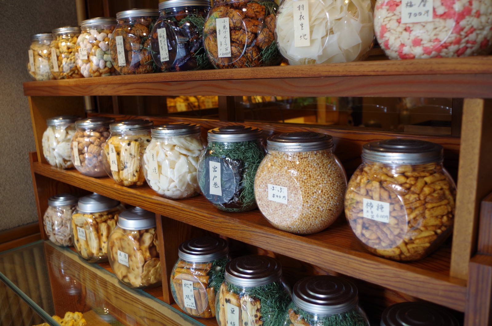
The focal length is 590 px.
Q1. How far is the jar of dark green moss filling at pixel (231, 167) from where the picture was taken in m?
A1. Approx. 1.5m

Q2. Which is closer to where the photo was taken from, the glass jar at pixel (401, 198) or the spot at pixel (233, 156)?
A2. The glass jar at pixel (401, 198)

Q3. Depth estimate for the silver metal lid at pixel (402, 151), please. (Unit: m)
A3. Approx. 1.2m

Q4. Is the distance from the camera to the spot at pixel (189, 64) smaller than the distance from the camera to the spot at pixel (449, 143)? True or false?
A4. False

